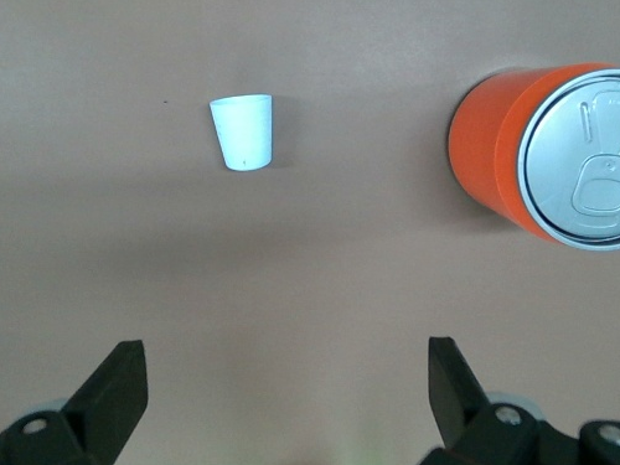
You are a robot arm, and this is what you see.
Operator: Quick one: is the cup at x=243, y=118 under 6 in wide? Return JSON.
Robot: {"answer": true}
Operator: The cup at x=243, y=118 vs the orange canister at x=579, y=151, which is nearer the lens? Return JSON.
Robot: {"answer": "orange canister"}
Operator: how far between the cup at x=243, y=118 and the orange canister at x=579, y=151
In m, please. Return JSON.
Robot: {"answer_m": 0.351}
